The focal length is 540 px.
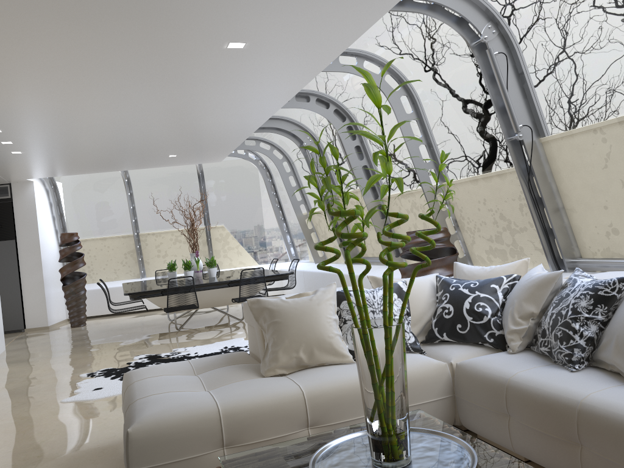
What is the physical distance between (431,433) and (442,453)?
20 centimetres

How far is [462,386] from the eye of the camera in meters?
3.12

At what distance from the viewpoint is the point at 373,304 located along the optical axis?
3.52 m

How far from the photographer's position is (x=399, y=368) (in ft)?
6.40

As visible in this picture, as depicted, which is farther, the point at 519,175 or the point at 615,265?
the point at 519,175

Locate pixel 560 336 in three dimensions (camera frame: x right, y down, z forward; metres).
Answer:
(1.29, 0.53, 2.81)

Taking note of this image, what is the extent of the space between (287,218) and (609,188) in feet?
27.4

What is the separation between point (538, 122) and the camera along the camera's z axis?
4677 millimetres

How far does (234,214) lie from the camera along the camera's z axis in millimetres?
12112

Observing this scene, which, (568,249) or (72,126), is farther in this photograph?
(72,126)

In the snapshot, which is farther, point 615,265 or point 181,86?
point 181,86

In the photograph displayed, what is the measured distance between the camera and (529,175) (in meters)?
4.77

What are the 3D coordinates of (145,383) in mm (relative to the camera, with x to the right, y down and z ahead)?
(-1029, 927, 3348)

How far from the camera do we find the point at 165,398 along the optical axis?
294 centimetres

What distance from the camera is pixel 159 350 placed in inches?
277

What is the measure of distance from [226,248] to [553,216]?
28.0 feet

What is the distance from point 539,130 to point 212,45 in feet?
9.43

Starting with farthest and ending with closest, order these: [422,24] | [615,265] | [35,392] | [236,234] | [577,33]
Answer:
[236,234]
[35,392]
[422,24]
[615,265]
[577,33]

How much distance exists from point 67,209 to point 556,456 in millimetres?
11255

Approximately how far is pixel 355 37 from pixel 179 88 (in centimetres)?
193

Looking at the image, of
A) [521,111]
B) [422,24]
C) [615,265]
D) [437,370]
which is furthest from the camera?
[422,24]

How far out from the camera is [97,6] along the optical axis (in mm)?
3480

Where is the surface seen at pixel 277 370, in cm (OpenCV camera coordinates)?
(-21, 83, 327)
